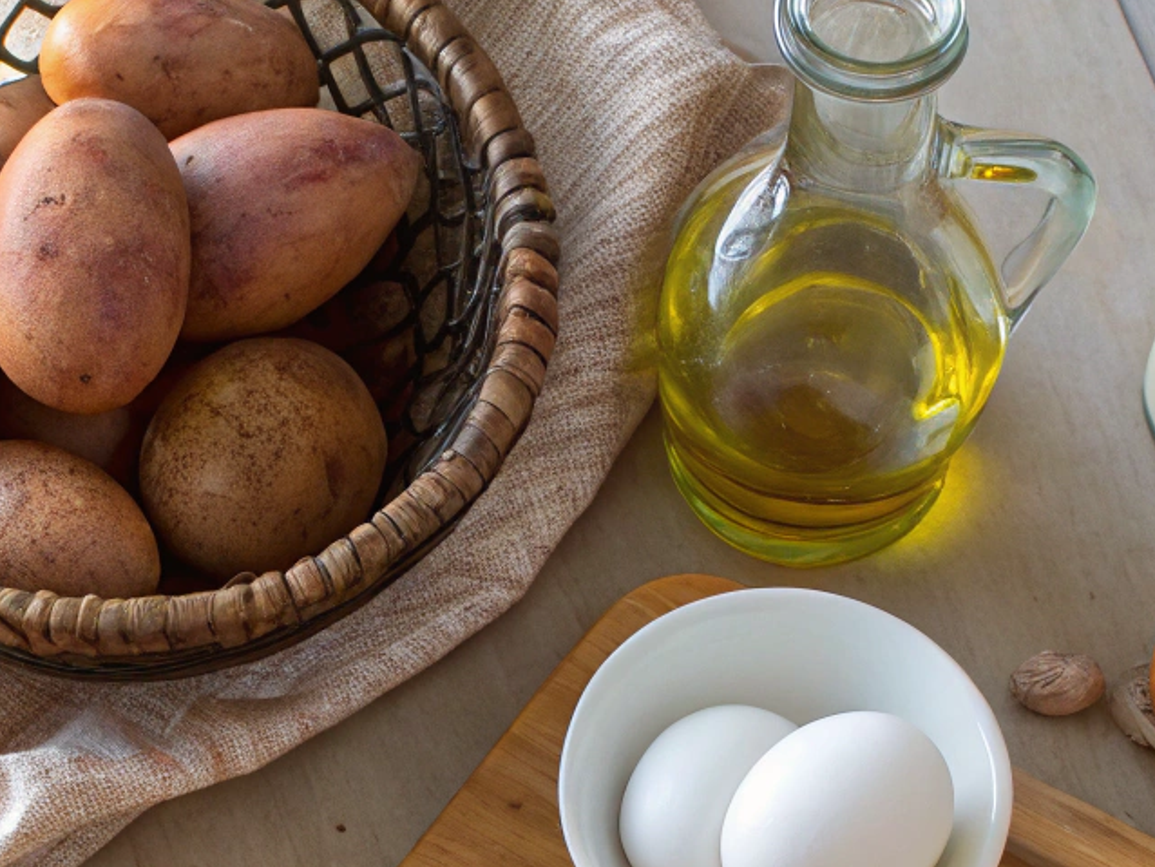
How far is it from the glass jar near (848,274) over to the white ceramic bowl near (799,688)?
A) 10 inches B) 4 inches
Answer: B)
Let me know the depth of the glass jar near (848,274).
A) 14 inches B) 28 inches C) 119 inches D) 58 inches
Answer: B)
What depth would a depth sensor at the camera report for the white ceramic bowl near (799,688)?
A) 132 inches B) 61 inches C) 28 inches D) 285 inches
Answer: C)
